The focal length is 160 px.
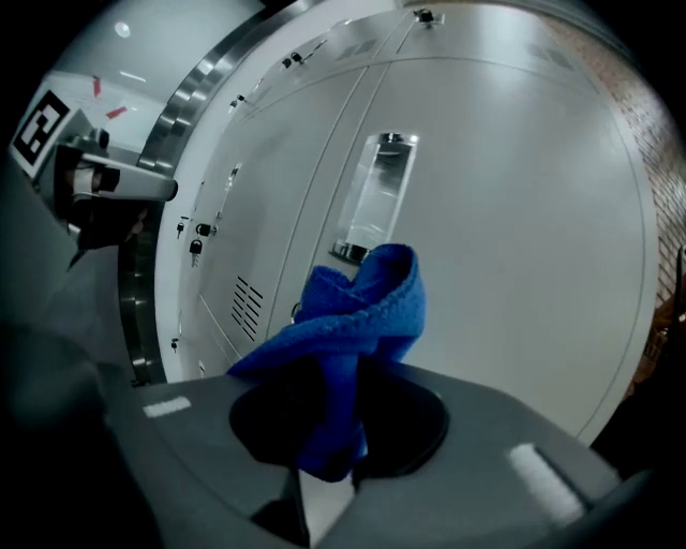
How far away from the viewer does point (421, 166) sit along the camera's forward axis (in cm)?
9.3

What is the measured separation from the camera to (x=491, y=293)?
0.234 feet

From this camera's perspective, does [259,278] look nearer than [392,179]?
No

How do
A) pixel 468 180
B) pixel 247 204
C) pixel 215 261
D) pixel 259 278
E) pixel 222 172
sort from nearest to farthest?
pixel 468 180 → pixel 259 278 → pixel 247 204 → pixel 215 261 → pixel 222 172

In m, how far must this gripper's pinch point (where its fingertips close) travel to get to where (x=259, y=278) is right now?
0.11

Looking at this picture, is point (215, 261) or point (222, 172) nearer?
point (215, 261)

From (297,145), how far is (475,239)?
201mm

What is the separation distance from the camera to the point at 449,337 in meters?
0.08

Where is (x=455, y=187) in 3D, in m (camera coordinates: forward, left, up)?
(0.083, -0.070, 0.054)

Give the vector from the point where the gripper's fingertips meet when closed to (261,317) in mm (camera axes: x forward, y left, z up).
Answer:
(55, 83, 5)

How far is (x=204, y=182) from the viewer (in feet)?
1.26

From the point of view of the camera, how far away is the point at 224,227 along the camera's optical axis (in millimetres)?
232

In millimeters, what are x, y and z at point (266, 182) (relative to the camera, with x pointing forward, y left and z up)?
(178, 98, 115)

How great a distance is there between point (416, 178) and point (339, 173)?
64 millimetres

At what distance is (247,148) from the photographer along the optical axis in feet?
0.77

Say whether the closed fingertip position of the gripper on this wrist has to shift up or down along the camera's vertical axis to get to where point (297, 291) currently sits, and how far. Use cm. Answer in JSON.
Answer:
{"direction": "up", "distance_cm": 3.8}

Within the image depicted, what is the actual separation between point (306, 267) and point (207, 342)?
314mm

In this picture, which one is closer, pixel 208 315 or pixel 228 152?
pixel 208 315

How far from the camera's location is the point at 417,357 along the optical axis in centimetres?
8.8

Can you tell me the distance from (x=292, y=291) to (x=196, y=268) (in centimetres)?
35.5

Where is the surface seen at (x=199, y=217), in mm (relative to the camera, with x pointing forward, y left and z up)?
(344, 394, 155)

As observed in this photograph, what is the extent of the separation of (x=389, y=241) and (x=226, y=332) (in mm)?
257

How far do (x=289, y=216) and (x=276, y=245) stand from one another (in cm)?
3.2

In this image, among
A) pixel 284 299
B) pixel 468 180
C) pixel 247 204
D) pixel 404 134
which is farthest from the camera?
pixel 247 204

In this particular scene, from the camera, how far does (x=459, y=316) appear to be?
3.12 inches

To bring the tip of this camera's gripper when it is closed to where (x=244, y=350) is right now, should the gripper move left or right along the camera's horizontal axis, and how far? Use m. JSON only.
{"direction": "left", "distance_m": 0.120}

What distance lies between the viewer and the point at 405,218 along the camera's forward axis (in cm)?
9.8
